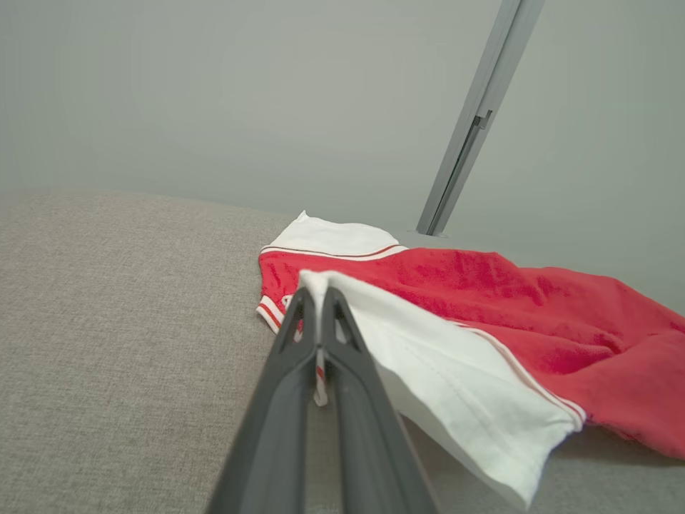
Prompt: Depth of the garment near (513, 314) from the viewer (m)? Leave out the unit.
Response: 0.300

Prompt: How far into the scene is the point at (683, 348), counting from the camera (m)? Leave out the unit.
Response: 0.275

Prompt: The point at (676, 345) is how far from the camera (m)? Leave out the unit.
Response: 0.275

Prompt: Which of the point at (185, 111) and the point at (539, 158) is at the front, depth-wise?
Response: point at (185, 111)

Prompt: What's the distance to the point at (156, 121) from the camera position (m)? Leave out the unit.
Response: 0.625

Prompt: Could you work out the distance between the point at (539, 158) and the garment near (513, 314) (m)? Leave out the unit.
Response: 0.565

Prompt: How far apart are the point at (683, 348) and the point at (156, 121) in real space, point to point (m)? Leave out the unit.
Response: 0.771

